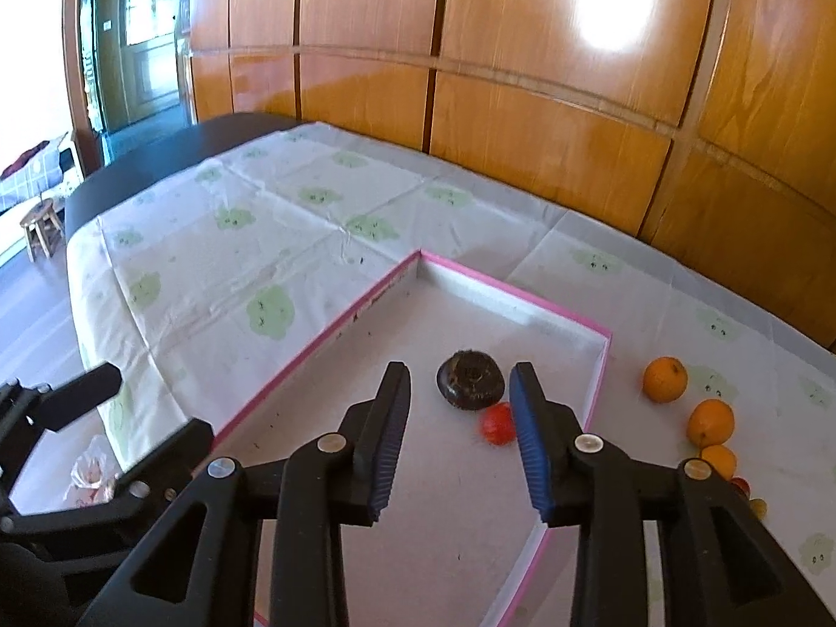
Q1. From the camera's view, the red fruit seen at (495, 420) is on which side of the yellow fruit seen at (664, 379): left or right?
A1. left

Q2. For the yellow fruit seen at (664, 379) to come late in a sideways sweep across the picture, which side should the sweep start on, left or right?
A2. left

